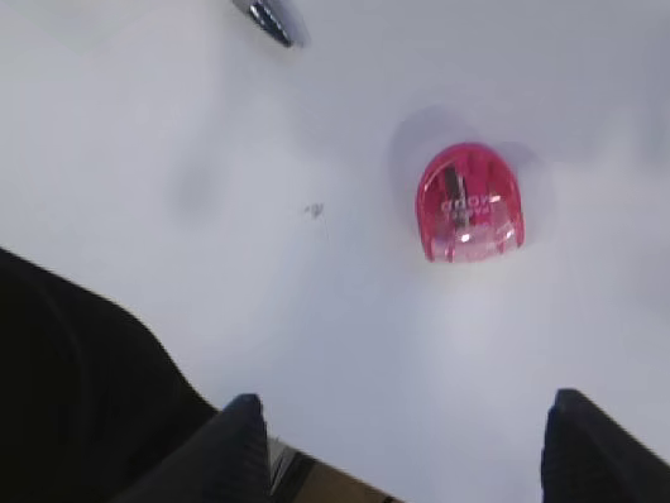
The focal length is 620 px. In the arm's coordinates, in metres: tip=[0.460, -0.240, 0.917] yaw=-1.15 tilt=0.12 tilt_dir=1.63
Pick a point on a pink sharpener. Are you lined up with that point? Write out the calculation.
Pink sharpener: pixel (468, 204)
Going straight down, the gripper lands at: (429, 241)
Error right in the picture ≈ 0.013 m
Error up in the picture ≈ 0.013 m
Picture right, in the arm's axes = (cos(yaw), sin(yaw)) = (cos(-1.15), sin(-1.15)) = (0.408, -0.913)
Picture up, in the arm's axes = (-sin(yaw), cos(yaw)) = (0.913, 0.408)
Move = error right · picture right + error up · picture up = 0.013 · (0.408, -0.913) + 0.013 · (0.913, 0.408) = (0.017, -0.007) m
Goal = tip + move = (0.460, -0.240) + (0.017, -0.007) = (0.477, -0.247) m
Distance to move = √(0.017² + (-0.007)²) = 0.018 m
Lined up (within 0.02 m)? 0.018 < 0.02, so yes
